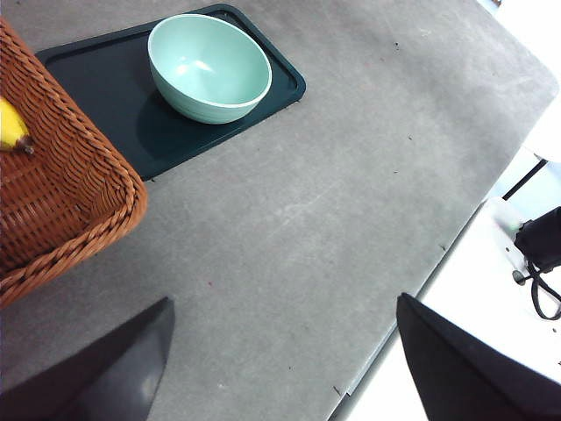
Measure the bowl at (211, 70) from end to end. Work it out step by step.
Physical size ≈ 12.2 cm
Edges: (161, 22), (250, 110)
Size in the image = sqrt((250 - 161)^2 + (110 - 22)^2) = 125 px
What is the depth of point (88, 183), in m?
0.309
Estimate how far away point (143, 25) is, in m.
0.453
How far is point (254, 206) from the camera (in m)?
0.397
